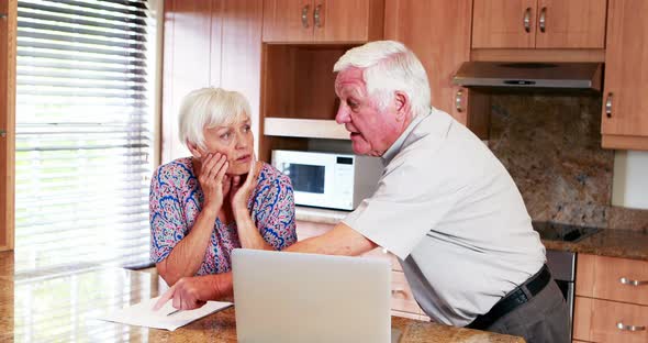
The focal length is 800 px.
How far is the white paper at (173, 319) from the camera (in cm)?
179.9
